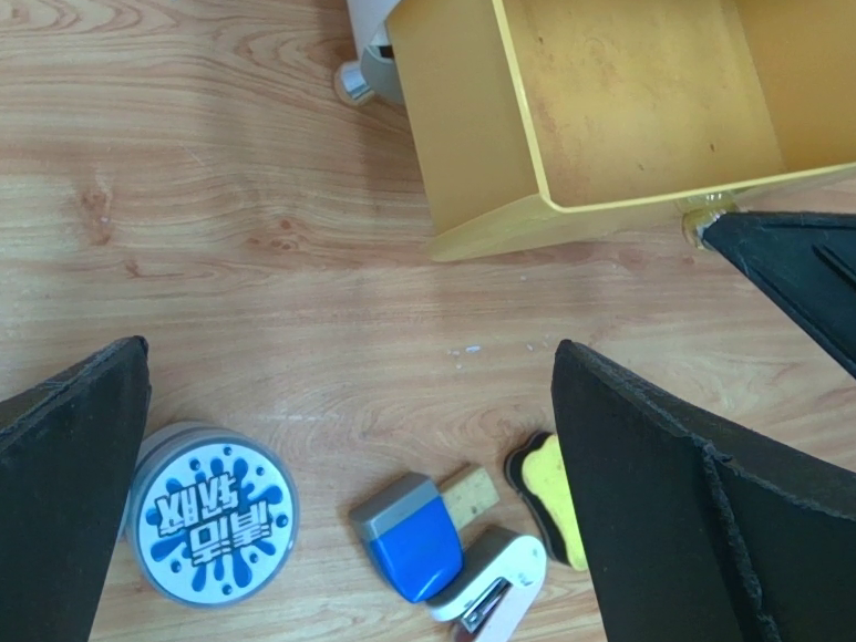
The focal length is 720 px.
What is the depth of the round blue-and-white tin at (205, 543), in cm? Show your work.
True size: about 6.3 cm
Edges: (190, 604), (233, 432)
Apparent size = sqrt((233 - 190)^2 + (604 - 432)^2) = 177 px
Distance = focal length * true size / apparent size = 720 * 6.3 / 177 = 25.6 cm
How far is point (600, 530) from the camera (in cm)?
11.9
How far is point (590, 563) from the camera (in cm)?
12.4
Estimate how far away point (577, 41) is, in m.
0.326
